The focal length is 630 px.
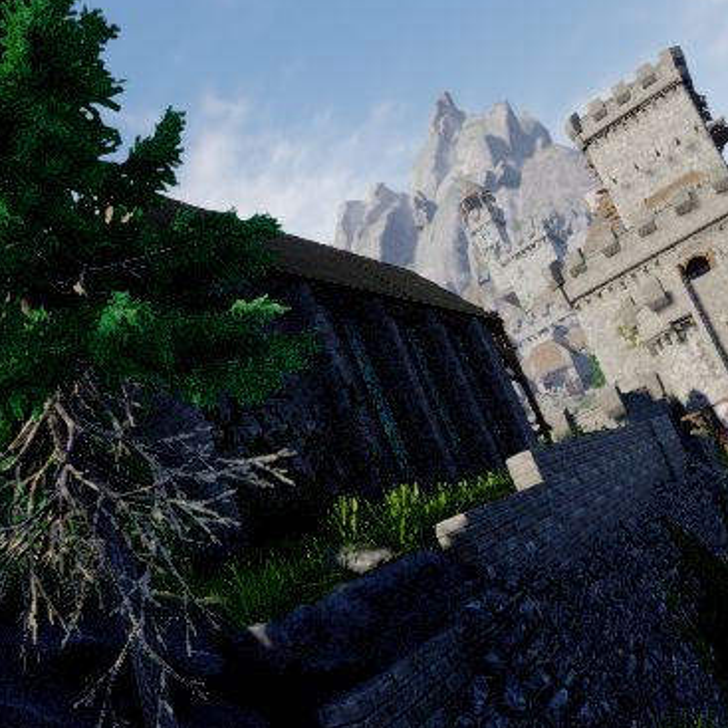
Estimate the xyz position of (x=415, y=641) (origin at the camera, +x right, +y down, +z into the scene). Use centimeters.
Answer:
(55, 292, 642)

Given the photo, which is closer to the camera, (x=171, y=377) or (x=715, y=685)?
(x=171, y=377)

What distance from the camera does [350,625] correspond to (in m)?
6.07

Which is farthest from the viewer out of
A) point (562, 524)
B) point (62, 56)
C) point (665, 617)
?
point (665, 617)

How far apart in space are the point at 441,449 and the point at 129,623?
1221 cm

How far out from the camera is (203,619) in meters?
6.42

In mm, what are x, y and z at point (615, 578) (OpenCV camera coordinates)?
(4523, 3842, 10561)

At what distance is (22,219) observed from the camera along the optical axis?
18.0 ft

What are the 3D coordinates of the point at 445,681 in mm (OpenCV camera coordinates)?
(836, 3242, 6166)

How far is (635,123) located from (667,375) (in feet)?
87.4

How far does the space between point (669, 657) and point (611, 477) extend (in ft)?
14.1

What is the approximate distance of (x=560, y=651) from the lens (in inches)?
304

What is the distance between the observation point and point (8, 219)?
503cm

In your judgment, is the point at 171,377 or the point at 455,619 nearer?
the point at 171,377

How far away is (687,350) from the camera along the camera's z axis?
42.5 m

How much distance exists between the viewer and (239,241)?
682cm

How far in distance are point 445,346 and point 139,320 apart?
16266mm

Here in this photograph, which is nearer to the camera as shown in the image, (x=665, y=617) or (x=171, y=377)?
(x=171, y=377)

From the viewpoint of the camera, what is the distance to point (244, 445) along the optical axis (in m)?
12.3

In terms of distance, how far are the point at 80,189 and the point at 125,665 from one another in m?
3.87

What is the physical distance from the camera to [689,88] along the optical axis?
2274 inches

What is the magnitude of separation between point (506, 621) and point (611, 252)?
4652 cm

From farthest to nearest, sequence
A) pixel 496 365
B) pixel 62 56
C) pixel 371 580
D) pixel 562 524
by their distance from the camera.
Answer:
pixel 496 365 > pixel 562 524 > pixel 371 580 > pixel 62 56
